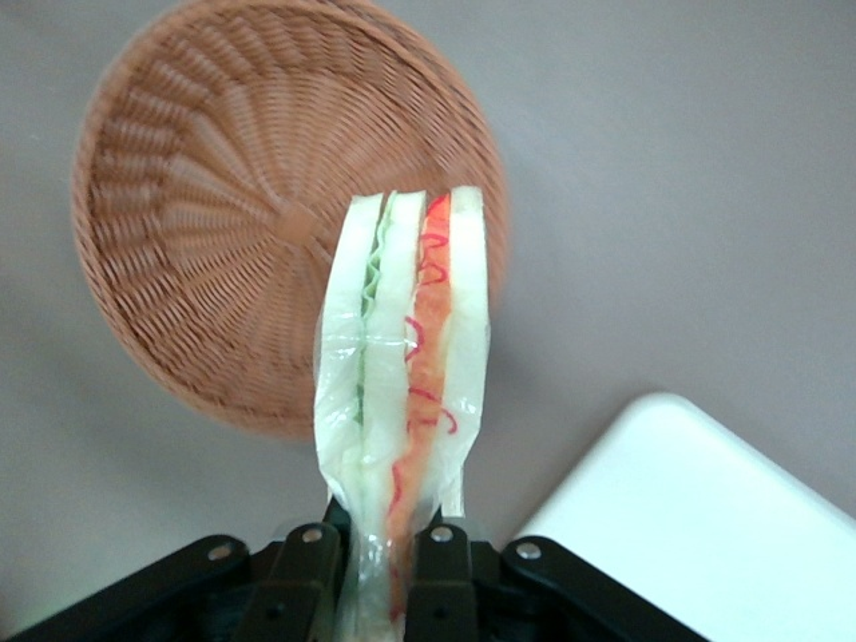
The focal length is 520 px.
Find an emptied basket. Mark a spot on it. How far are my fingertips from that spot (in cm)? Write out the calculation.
Where the fingertips would meet: pixel (393, 494), depth ~ 16.3 cm
Emptied basket: pixel (238, 123), depth ~ 36.8 cm
Ahead = object depth - fingertip depth = 36.8 - 16.3 = 20.5 cm
Right of the fingertips ~ -12.5 cm
Down from the fingertips ~ -19.8 cm
Straight-line distance = sqrt(ahead**2 + right**2 + down**2) = sqrt(20.5**2 + (-12.5)**2 + (-19.8)**2) = 31.1 cm
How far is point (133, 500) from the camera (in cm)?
45.3
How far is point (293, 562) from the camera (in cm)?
10.7
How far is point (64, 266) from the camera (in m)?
0.41
